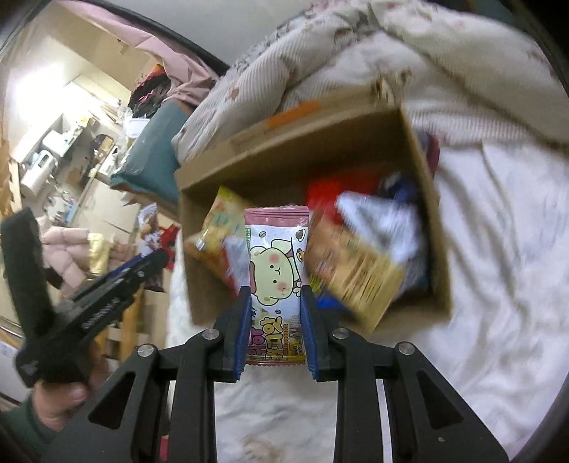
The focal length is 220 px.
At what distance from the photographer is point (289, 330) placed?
0.107m

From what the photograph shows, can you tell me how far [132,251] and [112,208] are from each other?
63.9 centimetres

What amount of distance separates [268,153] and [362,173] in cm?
12.1

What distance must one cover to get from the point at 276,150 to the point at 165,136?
0.606 metres

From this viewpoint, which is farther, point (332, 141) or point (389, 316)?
point (332, 141)

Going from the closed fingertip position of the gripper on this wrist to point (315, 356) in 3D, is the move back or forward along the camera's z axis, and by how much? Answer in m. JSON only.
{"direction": "back", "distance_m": 0.061}

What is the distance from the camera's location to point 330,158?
238 mm

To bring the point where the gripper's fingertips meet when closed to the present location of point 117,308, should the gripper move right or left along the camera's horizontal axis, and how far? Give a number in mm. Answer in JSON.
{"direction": "left", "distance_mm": 104}

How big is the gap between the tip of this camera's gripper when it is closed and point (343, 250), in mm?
85

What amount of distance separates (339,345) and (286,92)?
49.8 cm

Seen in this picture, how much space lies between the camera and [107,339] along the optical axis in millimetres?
1279

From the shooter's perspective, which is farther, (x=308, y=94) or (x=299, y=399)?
(x=308, y=94)

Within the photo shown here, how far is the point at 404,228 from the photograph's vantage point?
0.160 m

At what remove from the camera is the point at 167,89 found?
2.381 ft

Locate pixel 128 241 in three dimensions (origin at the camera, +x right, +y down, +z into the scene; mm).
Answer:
(-1750, 50, 2176)

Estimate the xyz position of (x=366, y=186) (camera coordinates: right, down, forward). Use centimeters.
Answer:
(10.4, -5.8, 23.2)

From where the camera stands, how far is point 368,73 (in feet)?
1.033

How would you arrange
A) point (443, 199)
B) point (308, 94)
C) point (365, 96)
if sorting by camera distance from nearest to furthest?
point (443, 199), point (365, 96), point (308, 94)

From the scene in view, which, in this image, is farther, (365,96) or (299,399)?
(365,96)

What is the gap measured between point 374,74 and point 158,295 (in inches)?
67.32

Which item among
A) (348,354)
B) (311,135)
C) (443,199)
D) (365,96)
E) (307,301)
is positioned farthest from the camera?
(365,96)

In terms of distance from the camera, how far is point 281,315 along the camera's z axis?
4.26 inches

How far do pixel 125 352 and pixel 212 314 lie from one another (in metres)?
1.551

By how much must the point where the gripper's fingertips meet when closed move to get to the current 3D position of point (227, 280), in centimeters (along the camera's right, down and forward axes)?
(-5.8, 1.5, 12.1)

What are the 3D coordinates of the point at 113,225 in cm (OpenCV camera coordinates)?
(-189.6, -13.0, 205.0)

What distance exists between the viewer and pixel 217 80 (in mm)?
897

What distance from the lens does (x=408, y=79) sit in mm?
266
